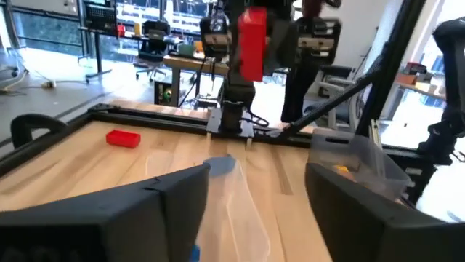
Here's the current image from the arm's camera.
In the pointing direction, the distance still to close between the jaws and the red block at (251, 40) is 166 mm.
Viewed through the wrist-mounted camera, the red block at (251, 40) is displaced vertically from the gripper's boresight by 63 mm up.
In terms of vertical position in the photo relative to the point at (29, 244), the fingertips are further up.
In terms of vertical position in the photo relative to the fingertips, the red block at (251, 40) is further up.
